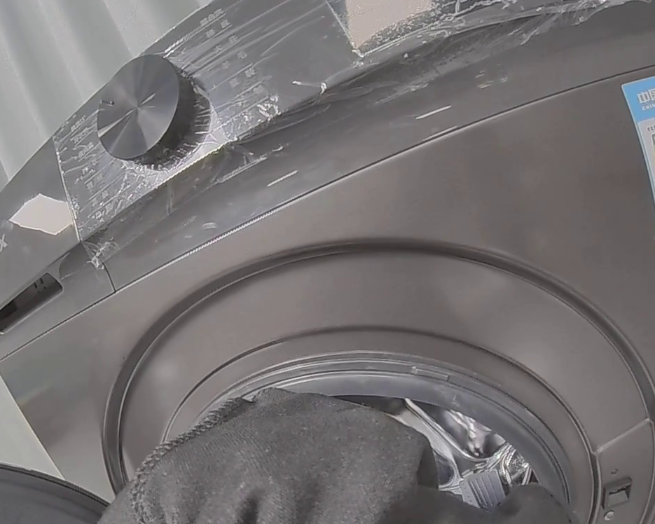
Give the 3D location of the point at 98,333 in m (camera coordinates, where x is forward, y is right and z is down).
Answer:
(0.222, -0.162, 0.047)

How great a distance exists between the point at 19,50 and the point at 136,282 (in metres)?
1.039

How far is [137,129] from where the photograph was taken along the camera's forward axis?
0.565 ft

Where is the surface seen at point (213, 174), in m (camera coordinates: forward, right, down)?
(0.185, -0.058, -0.048)

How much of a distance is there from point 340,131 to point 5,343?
0.332 metres

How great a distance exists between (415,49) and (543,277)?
0.123 metres

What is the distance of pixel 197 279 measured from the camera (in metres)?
0.203

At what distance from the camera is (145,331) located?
8.54 inches

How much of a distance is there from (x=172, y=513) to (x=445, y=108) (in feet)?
0.609

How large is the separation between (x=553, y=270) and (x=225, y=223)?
171 mm

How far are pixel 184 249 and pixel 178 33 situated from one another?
0.125m

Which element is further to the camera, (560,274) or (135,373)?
(135,373)

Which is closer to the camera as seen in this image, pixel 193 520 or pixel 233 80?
pixel 193 520

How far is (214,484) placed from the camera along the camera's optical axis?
6.5 cm

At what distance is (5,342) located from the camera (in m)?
0.243

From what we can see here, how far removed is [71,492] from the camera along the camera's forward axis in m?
0.214

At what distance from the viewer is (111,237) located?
20.0cm

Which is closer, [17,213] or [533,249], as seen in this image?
[533,249]

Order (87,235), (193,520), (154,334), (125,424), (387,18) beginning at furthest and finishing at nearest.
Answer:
(125,424) > (154,334) > (87,235) > (387,18) > (193,520)

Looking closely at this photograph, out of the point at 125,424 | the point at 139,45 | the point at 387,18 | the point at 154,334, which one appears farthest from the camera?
the point at 139,45

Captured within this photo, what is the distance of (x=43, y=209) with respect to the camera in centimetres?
20.6

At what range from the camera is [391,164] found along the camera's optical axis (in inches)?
6.98

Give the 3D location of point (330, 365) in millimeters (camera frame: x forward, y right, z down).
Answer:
(208, 3, 59)
